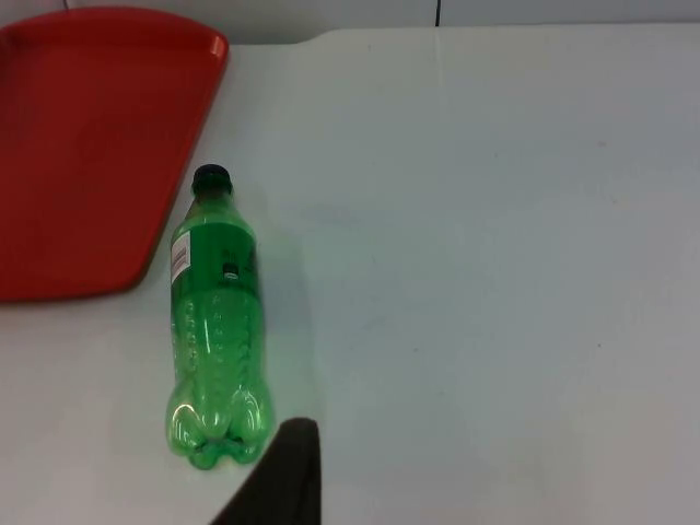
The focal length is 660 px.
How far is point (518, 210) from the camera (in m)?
0.539
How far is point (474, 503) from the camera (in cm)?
38.6
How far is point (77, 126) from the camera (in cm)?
61.7
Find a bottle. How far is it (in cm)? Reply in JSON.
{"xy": [220, 410], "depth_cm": 38.1}
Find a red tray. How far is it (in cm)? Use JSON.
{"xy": [107, 88], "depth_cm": 65.4}
